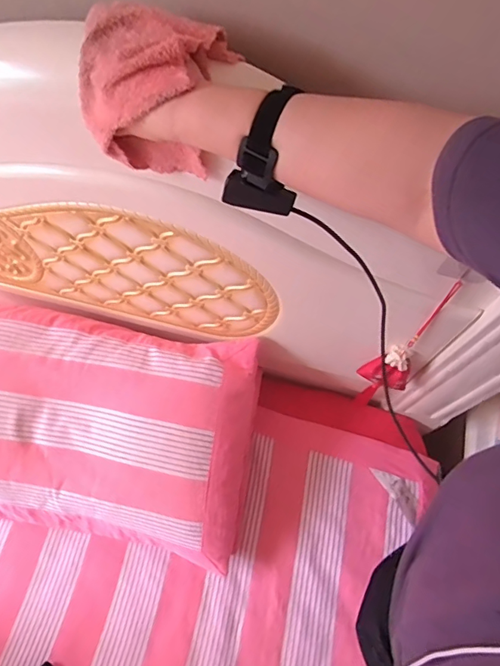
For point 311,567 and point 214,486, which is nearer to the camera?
point 214,486

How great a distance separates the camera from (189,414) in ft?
2.51

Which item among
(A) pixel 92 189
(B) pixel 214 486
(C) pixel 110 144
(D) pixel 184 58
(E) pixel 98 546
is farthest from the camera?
(E) pixel 98 546

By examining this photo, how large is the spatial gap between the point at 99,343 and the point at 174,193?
36.7cm

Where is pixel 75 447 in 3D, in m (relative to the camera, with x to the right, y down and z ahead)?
(-0.307, 0.200, 0.775)

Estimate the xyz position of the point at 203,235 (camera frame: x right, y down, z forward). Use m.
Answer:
(-0.065, -0.131, 0.615)

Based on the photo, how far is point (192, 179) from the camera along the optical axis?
532mm

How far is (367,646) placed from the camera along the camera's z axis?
1.839 ft

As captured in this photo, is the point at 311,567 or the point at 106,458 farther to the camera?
the point at 311,567

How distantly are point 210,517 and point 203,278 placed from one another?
39.4cm

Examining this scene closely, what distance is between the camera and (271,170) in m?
0.41

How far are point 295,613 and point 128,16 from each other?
0.92 m

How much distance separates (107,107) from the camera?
1.424 ft

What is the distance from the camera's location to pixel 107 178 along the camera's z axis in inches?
22.04

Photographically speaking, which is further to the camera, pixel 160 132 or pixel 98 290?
pixel 98 290

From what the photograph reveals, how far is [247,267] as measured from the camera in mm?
658

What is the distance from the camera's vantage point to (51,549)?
843 millimetres

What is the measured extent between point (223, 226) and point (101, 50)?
9.26 inches

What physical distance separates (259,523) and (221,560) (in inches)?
4.51

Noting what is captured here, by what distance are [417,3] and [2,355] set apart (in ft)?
2.53

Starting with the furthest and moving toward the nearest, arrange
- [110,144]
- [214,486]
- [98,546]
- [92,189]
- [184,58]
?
[98,546] → [214,486] → [92,189] → [110,144] → [184,58]

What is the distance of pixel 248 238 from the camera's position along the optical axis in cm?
60.1

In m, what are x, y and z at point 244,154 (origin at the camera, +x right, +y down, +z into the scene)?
(-0.007, -0.156, 0.405)
